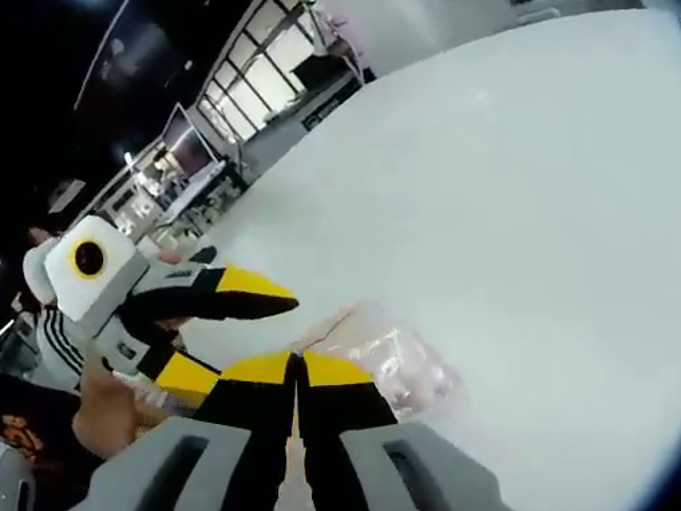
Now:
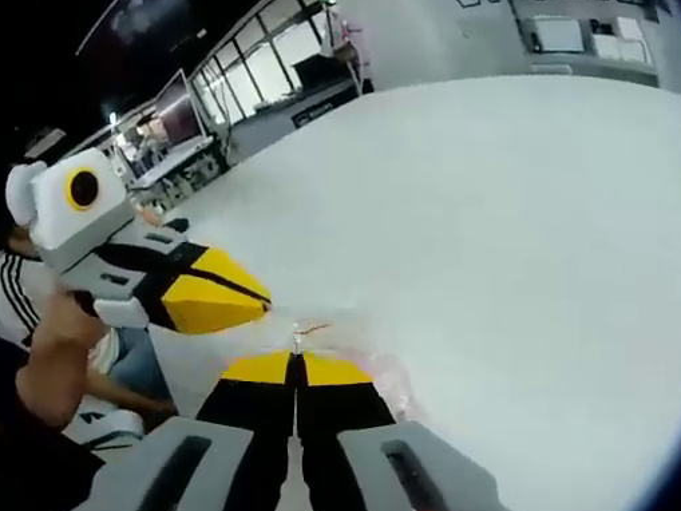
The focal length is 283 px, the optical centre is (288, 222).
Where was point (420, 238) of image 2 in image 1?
[432, 226]
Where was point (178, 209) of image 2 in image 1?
[207, 235]
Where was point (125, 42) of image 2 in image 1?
[118, 88]
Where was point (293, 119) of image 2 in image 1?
[304, 123]
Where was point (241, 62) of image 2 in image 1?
[241, 78]
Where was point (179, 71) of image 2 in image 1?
[177, 106]
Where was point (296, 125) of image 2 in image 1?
[307, 128]
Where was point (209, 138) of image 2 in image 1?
[221, 163]
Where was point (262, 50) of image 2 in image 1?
[259, 62]
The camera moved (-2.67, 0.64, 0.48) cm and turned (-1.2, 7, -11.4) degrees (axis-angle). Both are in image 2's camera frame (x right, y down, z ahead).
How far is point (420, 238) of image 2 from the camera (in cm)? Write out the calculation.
Same point in image 1: (432, 226)
Lens distortion: too large to triangulate
Estimated depth ≈ 26.0 cm
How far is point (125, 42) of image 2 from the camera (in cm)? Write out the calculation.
Same point in image 1: (118, 88)
Lens distortion: too large to triangulate
Estimated depth ≈ 69.6 cm
